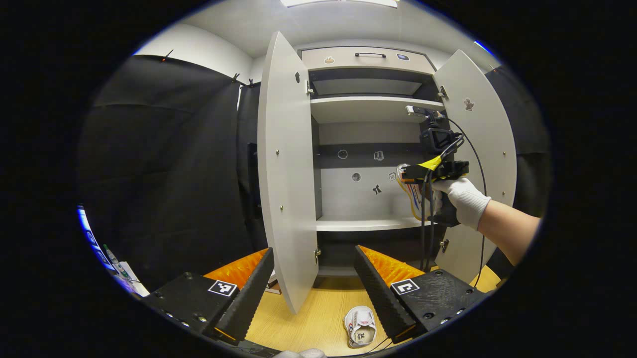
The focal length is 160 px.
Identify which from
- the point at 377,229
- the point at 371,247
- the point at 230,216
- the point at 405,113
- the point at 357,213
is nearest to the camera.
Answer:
the point at 377,229

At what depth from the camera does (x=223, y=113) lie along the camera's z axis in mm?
793

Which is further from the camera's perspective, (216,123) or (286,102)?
(216,123)

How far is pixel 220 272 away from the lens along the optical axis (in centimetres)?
8.2

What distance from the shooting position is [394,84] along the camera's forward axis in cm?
49.3

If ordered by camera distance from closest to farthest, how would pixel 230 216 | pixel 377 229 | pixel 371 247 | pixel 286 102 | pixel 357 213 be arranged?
pixel 286 102 → pixel 377 229 → pixel 371 247 → pixel 357 213 → pixel 230 216

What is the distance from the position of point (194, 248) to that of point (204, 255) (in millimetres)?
88

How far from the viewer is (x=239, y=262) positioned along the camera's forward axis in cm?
10.4

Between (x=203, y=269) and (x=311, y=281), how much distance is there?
759mm

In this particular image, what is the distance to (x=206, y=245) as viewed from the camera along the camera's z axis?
0.69m

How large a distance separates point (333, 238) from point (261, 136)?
0.65 m

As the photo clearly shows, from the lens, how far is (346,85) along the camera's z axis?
538 millimetres

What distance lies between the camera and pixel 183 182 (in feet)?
1.98

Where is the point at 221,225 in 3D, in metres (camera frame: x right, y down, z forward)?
(-0.585, 0.310, 0.805)

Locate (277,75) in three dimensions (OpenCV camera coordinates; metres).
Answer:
(-0.071, -0.213, 0.216)

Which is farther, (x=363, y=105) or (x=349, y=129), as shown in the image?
(x=349, y=129)

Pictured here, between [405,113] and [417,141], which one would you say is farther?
[417,141]

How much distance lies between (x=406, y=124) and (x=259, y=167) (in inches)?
28.07

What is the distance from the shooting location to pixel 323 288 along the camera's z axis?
494mm

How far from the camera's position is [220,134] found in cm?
80.0

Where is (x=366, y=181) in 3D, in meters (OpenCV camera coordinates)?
(0.218, 0.001, 0.691)

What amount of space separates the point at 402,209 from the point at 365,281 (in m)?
0.68

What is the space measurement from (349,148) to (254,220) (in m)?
0.84
